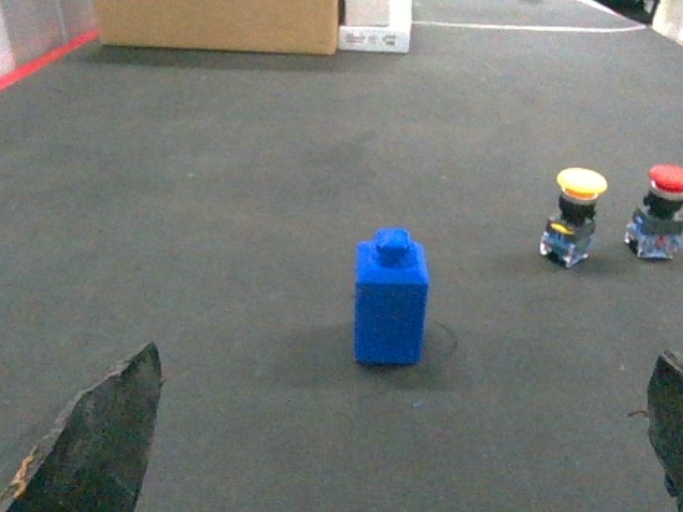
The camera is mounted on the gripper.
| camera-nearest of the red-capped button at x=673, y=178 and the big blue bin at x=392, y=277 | big blue bin |
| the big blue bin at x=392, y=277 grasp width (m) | 0.045 |
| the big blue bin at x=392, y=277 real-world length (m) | 0.095 |
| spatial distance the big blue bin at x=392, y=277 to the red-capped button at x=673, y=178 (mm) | 282 |
